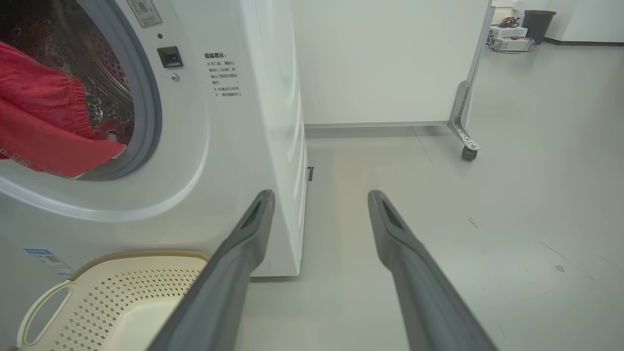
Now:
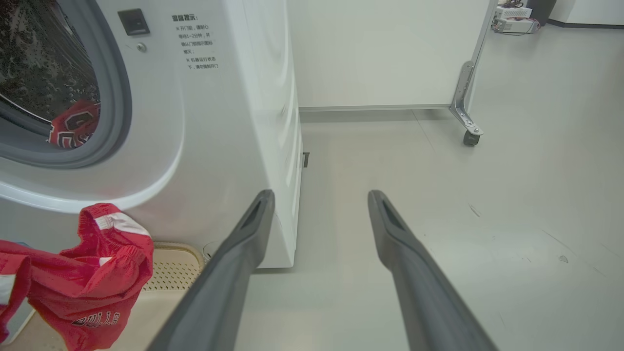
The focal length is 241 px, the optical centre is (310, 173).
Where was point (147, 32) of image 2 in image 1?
[181, 65]
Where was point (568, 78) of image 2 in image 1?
[564, 95]
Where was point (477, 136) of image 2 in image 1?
[475, 151]
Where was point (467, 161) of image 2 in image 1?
[465, 175]
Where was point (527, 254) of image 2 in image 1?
[525, 264]
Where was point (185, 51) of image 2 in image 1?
[213, 82]
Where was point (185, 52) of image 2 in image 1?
[213, 83]
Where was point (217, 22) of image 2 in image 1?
[242, 59]
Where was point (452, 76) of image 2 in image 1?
[449, 94]
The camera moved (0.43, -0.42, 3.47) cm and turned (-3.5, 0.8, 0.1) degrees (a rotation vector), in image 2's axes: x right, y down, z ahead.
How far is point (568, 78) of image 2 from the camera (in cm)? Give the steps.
In image 1: (564, 95)
Lens distortion: too large to triangulate
Depth: about 114.2 cm
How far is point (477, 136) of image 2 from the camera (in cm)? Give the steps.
In image 1: (475, 151)
Lens distortion: small
Corrected for the turn = (475, 151) rotated by (3.5, -0.8, -0.1) degrees = (471, 136)
Shift in x = 471 - 477 = -6 px, too small to triangulate
Depth: about 74.6 cm
